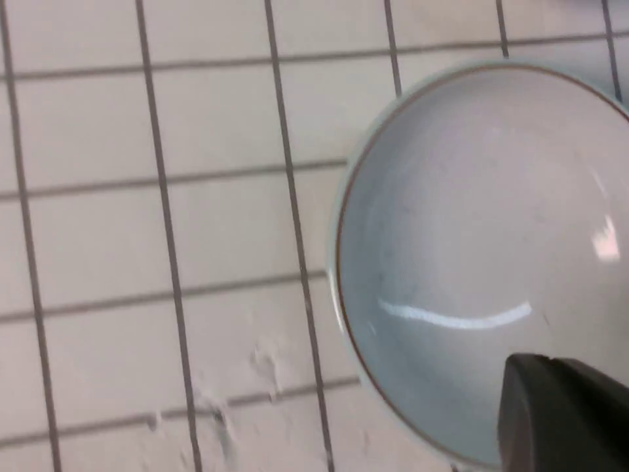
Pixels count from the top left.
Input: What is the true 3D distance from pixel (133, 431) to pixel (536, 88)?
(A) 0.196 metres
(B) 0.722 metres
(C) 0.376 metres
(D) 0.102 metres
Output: A
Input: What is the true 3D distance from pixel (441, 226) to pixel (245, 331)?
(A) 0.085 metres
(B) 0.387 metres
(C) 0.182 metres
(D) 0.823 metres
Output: A
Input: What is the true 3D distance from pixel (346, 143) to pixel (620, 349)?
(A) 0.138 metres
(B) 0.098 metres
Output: A
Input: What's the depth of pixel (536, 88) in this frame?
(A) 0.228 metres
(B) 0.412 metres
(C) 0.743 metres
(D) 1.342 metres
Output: A
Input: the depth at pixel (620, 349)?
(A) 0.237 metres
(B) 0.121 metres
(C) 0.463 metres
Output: A
